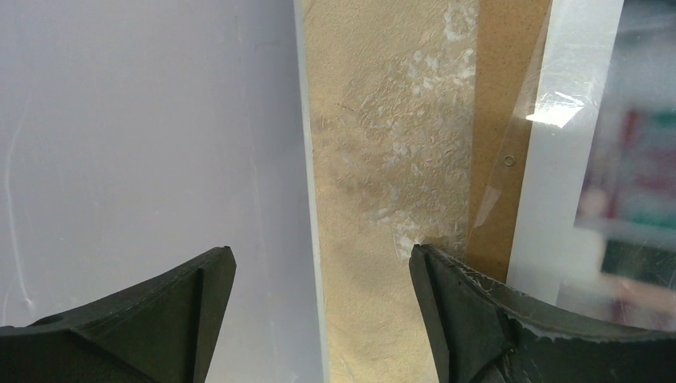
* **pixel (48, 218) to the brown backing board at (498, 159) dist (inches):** 7.1
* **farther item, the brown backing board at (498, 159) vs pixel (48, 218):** pixel (48, 218)
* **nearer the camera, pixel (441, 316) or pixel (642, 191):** pixel (642, 191)
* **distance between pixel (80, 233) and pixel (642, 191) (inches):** 8.3
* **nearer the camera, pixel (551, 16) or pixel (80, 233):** pixel (551, 16)
